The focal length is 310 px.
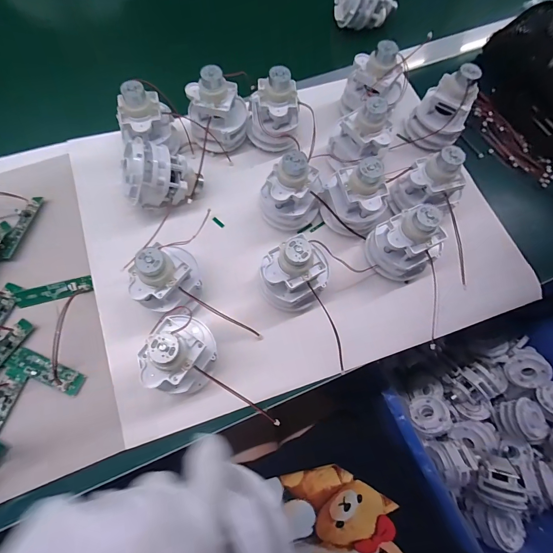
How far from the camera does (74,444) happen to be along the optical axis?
0.274 meters

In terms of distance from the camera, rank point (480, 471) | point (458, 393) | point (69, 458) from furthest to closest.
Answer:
point (458, 393), point (480, 471), point (69, 458)

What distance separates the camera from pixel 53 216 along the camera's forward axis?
0.353m

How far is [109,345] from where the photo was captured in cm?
30.4

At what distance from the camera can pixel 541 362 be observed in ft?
2.063

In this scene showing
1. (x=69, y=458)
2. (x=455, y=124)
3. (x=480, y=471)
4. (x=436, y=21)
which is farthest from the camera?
(x=436, y=21)

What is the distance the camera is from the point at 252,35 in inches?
39.03

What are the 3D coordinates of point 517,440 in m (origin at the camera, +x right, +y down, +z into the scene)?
(0.455, 0.314, 0.610)

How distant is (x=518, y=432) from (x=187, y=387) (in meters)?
0.655

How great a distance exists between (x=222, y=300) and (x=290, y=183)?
0.143 meters

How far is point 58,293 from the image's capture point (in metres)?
0.317

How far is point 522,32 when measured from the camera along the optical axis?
0.463m

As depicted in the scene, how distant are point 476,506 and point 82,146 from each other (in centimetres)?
85.0

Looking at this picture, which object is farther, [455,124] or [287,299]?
[455,124]

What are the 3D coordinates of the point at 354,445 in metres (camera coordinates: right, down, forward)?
(0.119, 0.263, 0.482)

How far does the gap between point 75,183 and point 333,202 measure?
0.309 metres

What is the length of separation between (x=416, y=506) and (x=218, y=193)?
50.8 cm

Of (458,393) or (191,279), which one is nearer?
(191,279)

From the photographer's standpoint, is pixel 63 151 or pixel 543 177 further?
pixel 543 177

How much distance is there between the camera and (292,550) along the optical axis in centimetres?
15.8

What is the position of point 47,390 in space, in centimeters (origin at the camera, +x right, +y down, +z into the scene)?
(-22.5, 11.2, 28.7)

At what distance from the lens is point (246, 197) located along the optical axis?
38.5 cm

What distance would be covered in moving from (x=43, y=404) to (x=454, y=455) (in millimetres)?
632
